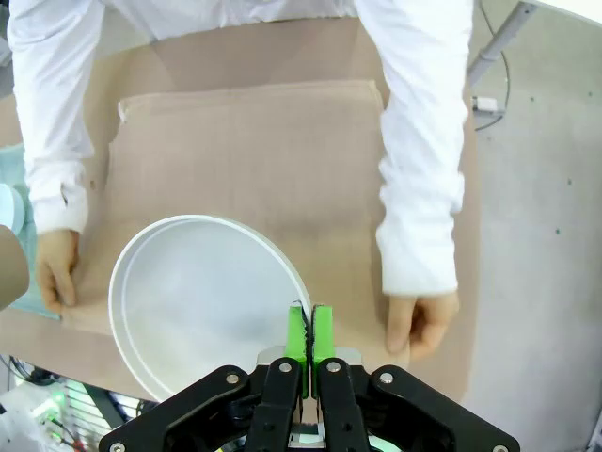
Q1. How far is point (x=310, y=24) away from the brown mat near (x=255, y=160)?
A1. That's roughly 22.7 cm.

Q2. how far apart point (x=570, y=211) and point (x=557, y=387)
A2. Best guess: 74.4 cm.

Q3. Report the point-to-point distance between point (x=8, y=342) and point (x=522, y=354).
A3. About 171.9 cm apart.

Q4. Is point (x=310, y=24) less than 80 cm from the camera? (yes/no)
A4. yes

Q5. Point (x=557, y=387) and the brown mat near (x=255, y=160): which one is nearer to the camera?
A5. The brown mat near (x=255, y=160) is in front.

Q6. Between point (x=442, y=184) and point (x=539, y=217), what's the distance?
A6. The distance is about 105.3 cm.

Q7. From this vantage point, how far off is point (x=522, y=354)?
A7. Point (x=522, y=354) sits about 108.4 cm away.

Q8. Tell me the distance from the viewpoint to point (x=442, y=184).
A8. Somewhere near 33.2 cm.

